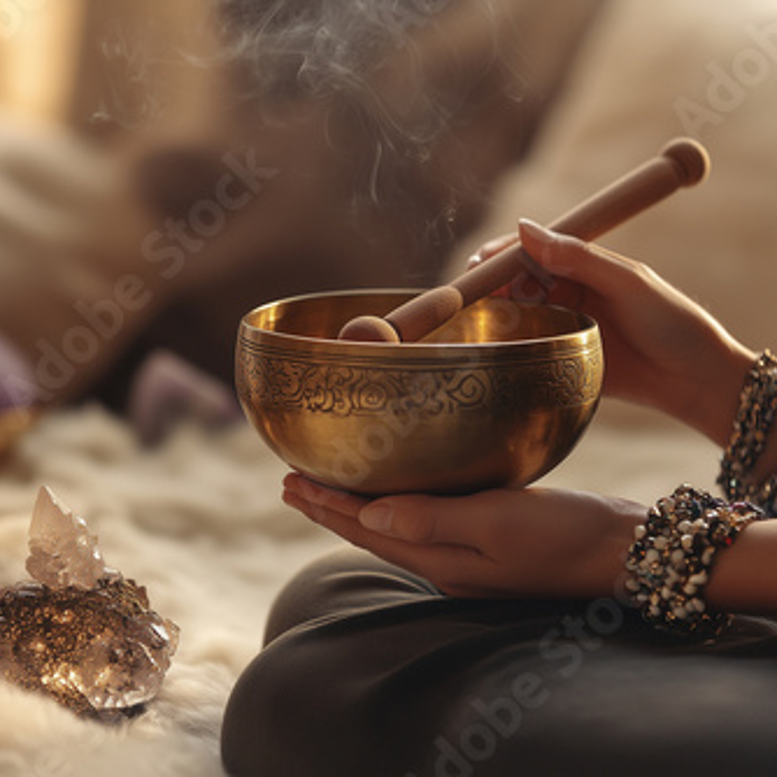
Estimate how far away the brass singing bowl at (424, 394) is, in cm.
123.0
